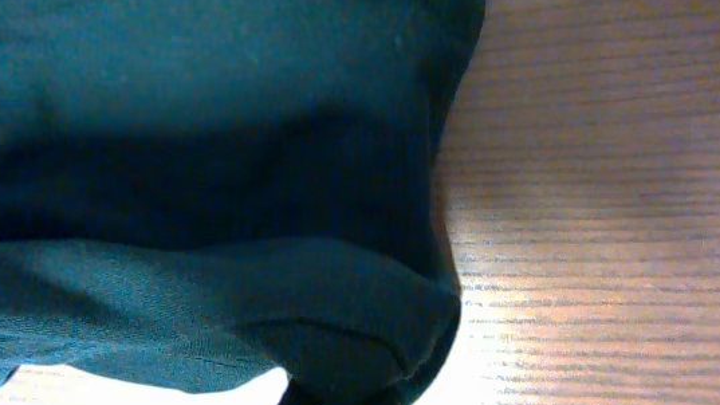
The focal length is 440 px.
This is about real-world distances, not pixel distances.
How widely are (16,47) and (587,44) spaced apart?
199 mm

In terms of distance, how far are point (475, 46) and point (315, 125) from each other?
0.056 m

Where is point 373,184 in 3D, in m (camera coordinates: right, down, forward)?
(0.004, -0.006, 0.146)

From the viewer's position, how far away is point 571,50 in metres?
0.134

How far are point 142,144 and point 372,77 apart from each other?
88 millimetres

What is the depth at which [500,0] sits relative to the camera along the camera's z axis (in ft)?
0.443

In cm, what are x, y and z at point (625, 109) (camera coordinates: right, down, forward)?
(8.0, -2.8, 13.5)

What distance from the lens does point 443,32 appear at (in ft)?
0.448

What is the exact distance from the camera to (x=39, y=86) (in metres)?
0.159

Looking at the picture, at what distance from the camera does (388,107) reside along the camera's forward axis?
0.142 m

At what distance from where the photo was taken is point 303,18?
142 millimetres

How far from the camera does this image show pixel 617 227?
0.456ft

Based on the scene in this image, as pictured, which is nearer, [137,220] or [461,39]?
[461,39]

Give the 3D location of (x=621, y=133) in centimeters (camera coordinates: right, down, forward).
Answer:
(7.9, -2.1, 13.5)

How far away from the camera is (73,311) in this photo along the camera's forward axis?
147 mm

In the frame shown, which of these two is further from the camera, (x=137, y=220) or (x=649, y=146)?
(x=137, y=220)

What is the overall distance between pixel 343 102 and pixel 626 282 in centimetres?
10.7

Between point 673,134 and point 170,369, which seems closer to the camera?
point 673,134

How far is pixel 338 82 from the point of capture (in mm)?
144

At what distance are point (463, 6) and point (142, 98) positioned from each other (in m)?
0.114

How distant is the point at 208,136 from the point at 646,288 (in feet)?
0.505
